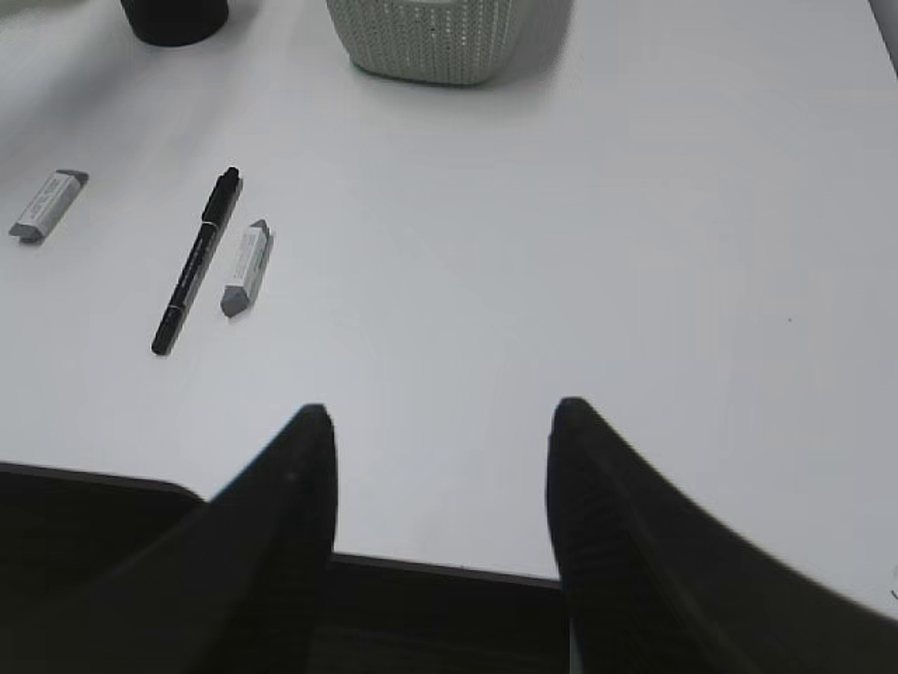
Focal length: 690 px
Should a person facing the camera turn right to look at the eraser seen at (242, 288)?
Yes.
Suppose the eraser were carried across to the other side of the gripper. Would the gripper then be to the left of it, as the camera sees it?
Yes.
